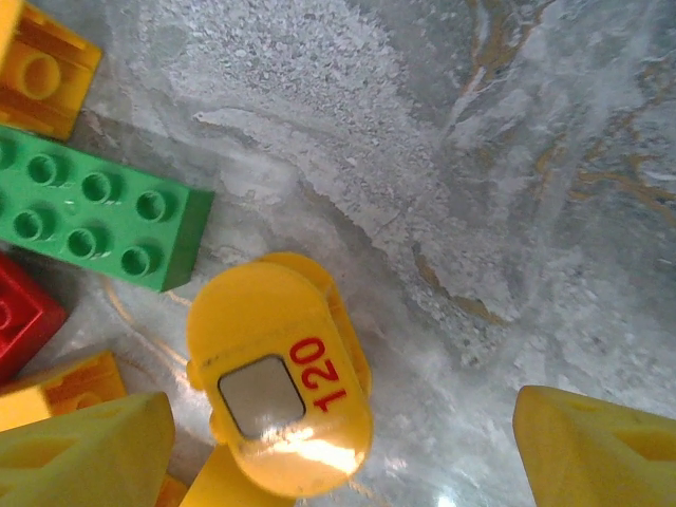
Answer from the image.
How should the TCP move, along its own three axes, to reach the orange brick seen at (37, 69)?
In the gripper frame, the offset from the fingertips to the orange brick seen at (37, 69) is 8.5 centimeters to the left, 7.0 centimeters up and 5.6 centimeters forward.

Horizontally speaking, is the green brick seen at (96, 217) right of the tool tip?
No.

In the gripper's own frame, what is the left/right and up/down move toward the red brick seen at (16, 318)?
The offset is 9.4 centimeters to the left and 0.5 centimeters up.

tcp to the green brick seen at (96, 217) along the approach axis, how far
Still 4.0 centimeters.

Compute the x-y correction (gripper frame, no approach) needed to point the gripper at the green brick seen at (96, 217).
To line the gripper up with the green brick seen at (96, 217) in its own frame, it should move 7.0 centimeters to the left and 3.2 centimeters up.

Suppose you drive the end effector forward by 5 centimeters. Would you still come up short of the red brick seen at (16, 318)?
No.

